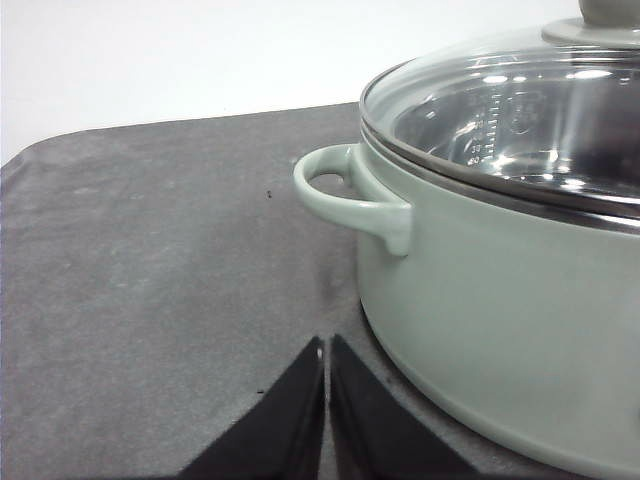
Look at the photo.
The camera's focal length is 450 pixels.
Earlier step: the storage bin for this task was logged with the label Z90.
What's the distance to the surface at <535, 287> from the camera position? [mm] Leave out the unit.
151

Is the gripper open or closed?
Closed, or very nearly so

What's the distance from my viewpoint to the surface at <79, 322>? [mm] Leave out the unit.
324

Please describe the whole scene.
A large pale green pot with a clear, metal-rimmed lid sits on the right, partly out of the frame, with a loop handle on its left side. It rests on a mostly bare dark grey surface with a plain white background behind. The dark tips of a gripper show at the bottom of the photo.

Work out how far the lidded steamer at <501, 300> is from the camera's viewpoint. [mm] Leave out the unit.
162

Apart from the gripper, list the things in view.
Pale green pot, clear lid, grey surface

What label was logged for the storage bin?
The storage bin was logged with the label Z90.

